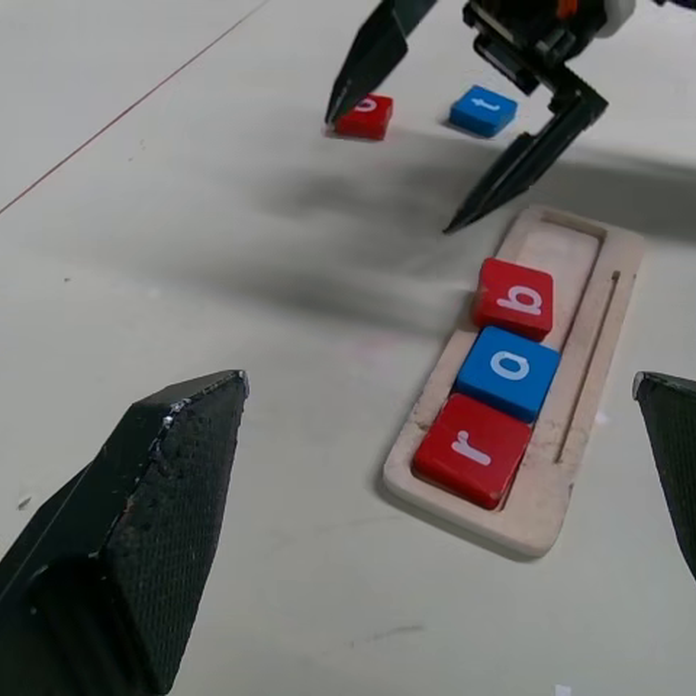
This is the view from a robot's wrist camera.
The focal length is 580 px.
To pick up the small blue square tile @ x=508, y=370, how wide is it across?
32 millimetres, roughly.

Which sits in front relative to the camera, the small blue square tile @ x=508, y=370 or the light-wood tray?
The small blue square tile is nearer.

